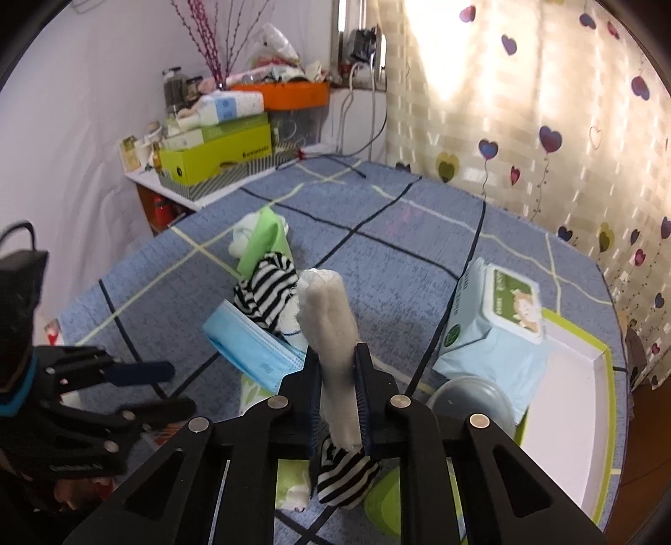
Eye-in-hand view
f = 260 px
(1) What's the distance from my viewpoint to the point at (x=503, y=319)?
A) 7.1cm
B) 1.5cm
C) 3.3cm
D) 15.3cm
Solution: D)
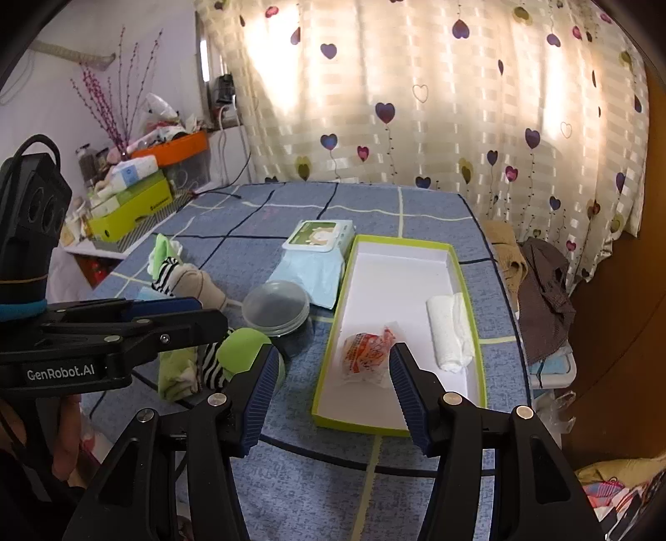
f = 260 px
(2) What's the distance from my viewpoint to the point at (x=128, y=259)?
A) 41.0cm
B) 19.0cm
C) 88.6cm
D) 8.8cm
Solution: A)
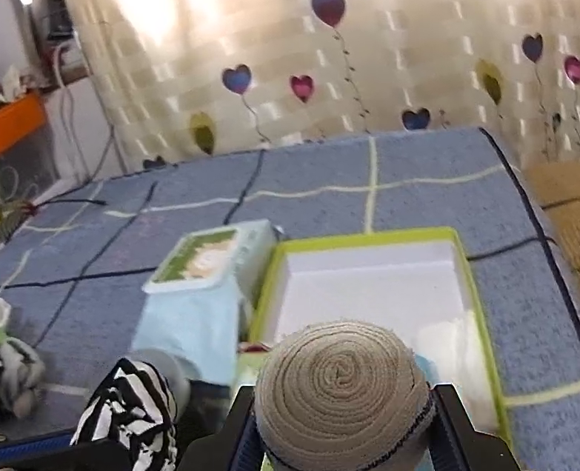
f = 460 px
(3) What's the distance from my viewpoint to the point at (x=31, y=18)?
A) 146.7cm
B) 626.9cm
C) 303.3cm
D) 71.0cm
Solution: D)
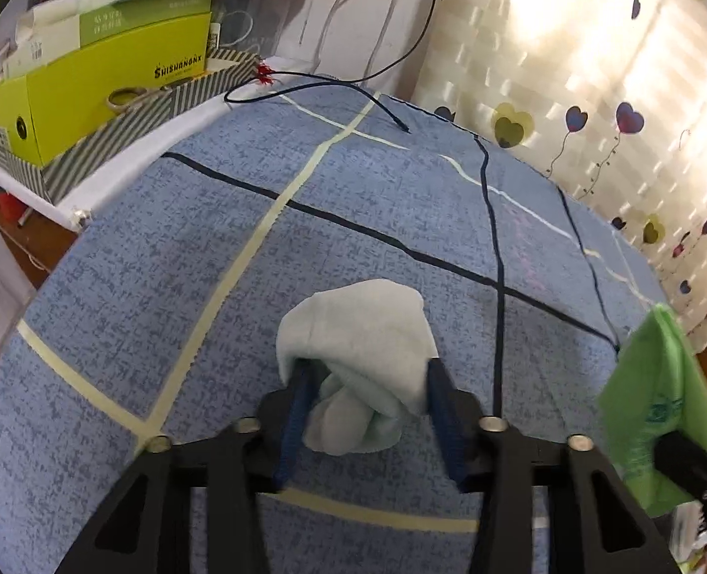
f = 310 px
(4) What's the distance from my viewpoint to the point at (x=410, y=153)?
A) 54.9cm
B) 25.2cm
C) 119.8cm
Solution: B)
